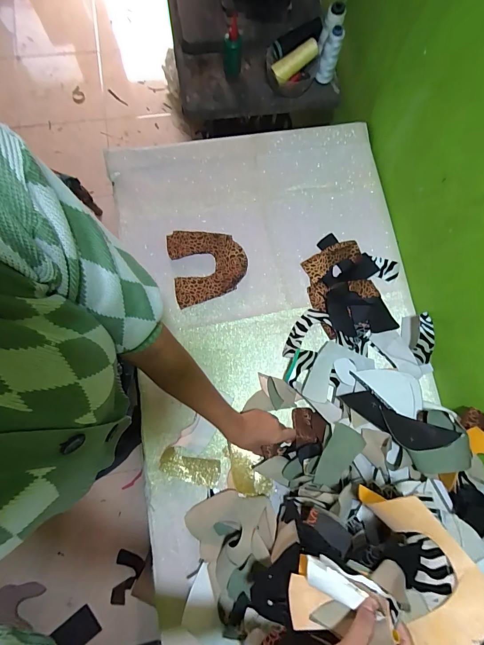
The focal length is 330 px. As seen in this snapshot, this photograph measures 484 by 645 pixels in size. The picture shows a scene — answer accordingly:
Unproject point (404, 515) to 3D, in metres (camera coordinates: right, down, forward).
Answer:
(0.193, 0.228, 0.386)

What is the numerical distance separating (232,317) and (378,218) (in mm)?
406

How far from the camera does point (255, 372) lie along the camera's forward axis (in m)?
0.664

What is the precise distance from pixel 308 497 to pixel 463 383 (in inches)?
14.31

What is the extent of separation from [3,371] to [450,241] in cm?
66.6

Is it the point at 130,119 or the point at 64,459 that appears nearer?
the point at 64,459

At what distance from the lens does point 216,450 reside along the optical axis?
0.633m

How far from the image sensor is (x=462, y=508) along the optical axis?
1.777 ft

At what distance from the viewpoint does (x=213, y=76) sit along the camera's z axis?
78.2 centimetres

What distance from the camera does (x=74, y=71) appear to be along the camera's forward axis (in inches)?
59.80

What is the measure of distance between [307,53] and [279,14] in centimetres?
17.3

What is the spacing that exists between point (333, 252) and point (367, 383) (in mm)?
282

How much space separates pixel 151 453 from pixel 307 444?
0.298 m

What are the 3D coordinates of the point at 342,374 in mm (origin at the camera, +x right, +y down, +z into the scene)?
(204, 105, 662)

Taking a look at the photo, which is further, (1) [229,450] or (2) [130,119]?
(2) [130,119]

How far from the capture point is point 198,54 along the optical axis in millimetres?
783

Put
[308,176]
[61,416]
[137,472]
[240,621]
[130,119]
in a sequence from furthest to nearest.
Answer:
[130,119]
[137,472]
[308,176]
[240,621]
[61,416]

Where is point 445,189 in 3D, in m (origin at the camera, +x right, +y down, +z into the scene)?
(0.368, -0.241, 0.591)

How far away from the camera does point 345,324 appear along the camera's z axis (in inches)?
26.19

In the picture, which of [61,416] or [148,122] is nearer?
[61,416]

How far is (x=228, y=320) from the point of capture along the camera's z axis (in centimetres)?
68.5

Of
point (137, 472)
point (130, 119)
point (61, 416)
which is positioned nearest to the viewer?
point (61, 416)

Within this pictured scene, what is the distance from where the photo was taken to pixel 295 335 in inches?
26.35
